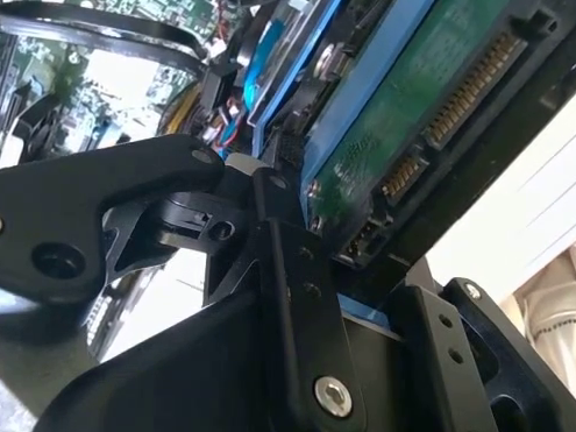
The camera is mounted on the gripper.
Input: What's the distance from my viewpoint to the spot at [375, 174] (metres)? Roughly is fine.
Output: From where the picture was taken, the spot at [375, 174] is about 0.10 m away.
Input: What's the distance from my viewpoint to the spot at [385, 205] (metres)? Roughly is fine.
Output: From where the picture was taken, the spot at [385, 205] is about 0.10 m away.
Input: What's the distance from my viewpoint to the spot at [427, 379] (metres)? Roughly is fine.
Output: From where the picture was taken, the spot at [427, 379] is about 0.08 m away.
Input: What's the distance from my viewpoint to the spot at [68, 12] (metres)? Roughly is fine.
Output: From where the picture was taken, the spot at [68, 12] is about 0.19 m away.
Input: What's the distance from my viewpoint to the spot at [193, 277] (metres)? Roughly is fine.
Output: From where the picture was taken, the spot at [193, 277] is about 0.27 m away.
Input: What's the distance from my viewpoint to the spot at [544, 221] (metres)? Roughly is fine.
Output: From where the picture was taken, the spot at [544, 221] is about 0.44 m away.
